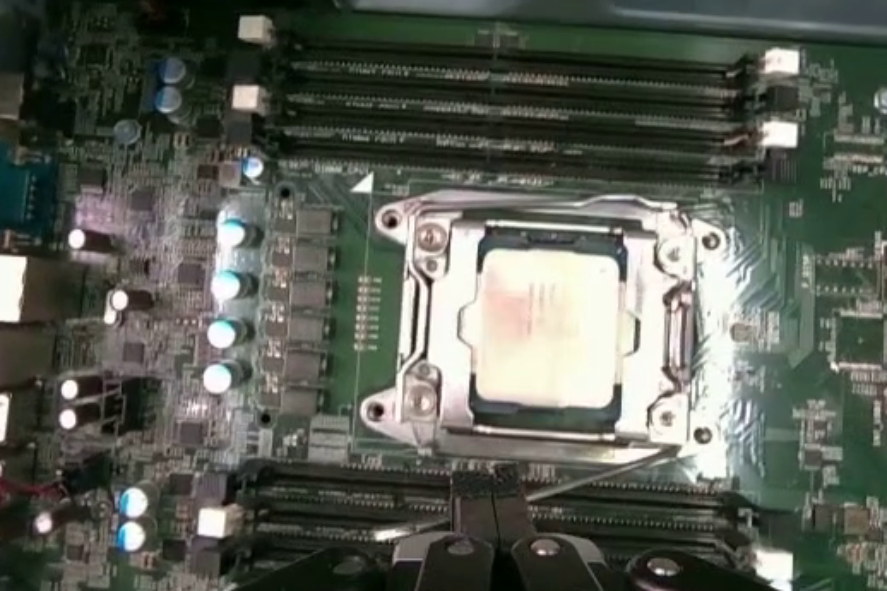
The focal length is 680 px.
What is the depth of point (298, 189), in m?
0.201
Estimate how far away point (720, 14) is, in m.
0.195
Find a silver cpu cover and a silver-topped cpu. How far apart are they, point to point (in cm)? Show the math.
Silver cpu cover: pixel (434, 333), depth: about 19.2 cm
Silver-topped cpu: pixel (547, 316), depth: about 19.0 cm
Gap across the image: about 3.2 cm
Depth gap = 19.2 - 19.0 = 0.2 cm
Total distance = sqrt(gap across the image^2 + depth gap^2) = sqrt(3.2^2 + 0.2^2) = 3.2 cm
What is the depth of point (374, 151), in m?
0.201
